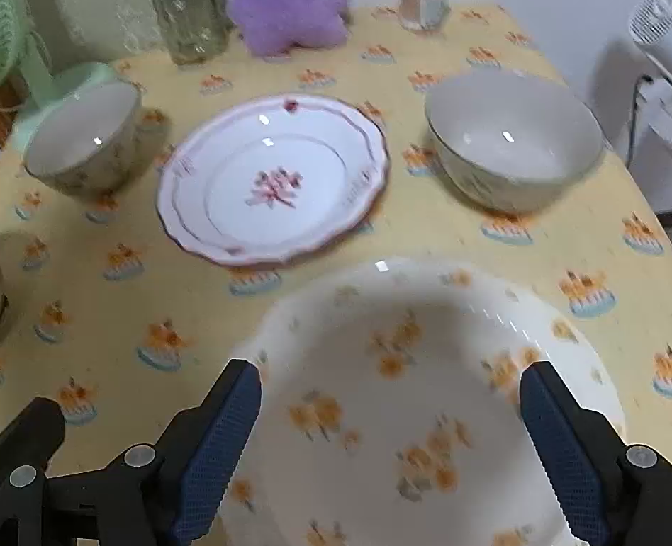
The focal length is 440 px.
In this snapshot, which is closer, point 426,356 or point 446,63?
point 426,356

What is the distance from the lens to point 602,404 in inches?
7.27

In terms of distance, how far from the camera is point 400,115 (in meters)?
0.378

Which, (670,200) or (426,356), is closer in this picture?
(426,356)

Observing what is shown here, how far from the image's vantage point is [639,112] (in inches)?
19.77

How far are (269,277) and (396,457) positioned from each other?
149 millimetres

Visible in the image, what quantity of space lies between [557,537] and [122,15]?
70.8 centimetres

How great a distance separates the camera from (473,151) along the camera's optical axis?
0.317m

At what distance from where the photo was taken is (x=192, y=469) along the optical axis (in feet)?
0.252

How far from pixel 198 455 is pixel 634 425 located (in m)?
0.252

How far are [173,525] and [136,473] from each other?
0.046 feet

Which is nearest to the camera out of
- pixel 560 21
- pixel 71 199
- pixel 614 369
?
pixel 614 369

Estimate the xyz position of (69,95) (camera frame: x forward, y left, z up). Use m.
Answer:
(0.458, 0.354, 0.222)

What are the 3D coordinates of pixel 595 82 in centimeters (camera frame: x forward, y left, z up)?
(63.0, -46.1, 34.5)

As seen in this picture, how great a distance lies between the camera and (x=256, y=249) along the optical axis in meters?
0.278

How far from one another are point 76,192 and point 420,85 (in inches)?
13.39

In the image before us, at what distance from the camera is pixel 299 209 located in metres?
0.323

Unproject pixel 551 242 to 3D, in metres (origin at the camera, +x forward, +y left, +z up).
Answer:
(0.288, -0.155, 0.021)

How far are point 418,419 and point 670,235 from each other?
133.5cm

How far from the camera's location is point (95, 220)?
355 mm

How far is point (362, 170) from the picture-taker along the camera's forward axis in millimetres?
313

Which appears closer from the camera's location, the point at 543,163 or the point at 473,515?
the point at 473,515

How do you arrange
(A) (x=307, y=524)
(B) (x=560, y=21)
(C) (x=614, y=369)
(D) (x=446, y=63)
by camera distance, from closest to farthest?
(A) (x=307, y=524) < (C) (x=614, y=369) < (D) (x=446, y=63) < (B) (x=560, y=21)
